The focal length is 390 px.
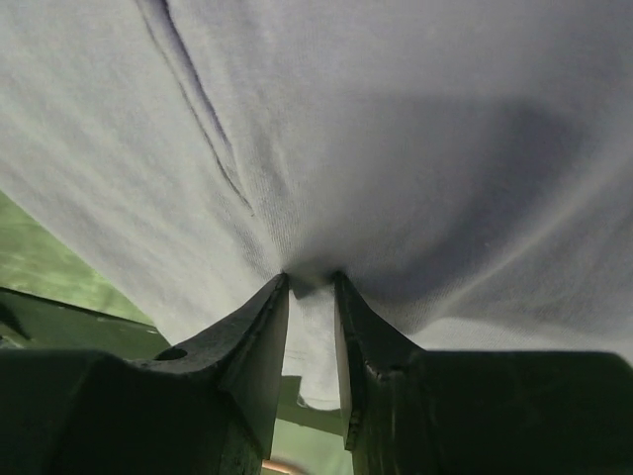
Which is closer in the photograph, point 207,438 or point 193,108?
point 207,438

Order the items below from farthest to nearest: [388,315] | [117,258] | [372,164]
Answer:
[117,258] > [388,315] > [372,164]

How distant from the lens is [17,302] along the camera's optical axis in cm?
29.1

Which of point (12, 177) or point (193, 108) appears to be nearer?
point (193, 108)

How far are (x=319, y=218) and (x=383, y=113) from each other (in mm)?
41

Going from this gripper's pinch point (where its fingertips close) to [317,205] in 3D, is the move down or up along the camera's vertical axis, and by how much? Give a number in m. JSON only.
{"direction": "up", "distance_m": 0.028}

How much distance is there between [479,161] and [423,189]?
17 millimetres

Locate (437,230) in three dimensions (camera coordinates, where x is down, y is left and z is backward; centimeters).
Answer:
(-0.2, -3.6, -12.2)

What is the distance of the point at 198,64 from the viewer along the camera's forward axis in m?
0.103

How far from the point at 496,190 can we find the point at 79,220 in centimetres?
16.5

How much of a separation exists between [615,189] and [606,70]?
0.101ft

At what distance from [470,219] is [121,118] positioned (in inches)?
4.49

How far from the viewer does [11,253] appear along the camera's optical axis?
0.743 ft

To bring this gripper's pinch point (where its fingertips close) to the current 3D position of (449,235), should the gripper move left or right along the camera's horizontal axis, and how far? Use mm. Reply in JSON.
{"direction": "right", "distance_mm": 45}

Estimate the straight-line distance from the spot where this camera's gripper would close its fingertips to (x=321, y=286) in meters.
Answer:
0.007

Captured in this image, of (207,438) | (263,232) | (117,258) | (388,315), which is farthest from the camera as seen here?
(117,258)

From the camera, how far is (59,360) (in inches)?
1.32

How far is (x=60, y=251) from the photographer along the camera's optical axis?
205 millimetres

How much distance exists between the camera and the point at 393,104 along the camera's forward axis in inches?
3.86

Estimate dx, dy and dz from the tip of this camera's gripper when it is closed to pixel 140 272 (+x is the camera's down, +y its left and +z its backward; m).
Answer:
(-0.001, 0.082, -0.035)

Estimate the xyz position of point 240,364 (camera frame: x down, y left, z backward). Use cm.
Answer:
(2.5, 1.6, -7.4)

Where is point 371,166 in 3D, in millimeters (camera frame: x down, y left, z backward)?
(-20, -13, -112)

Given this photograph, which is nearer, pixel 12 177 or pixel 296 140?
pixel 296 140

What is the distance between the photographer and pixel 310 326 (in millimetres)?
175

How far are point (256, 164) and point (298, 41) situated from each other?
0.039 m

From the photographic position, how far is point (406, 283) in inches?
5.61

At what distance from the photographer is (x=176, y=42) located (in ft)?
0.324
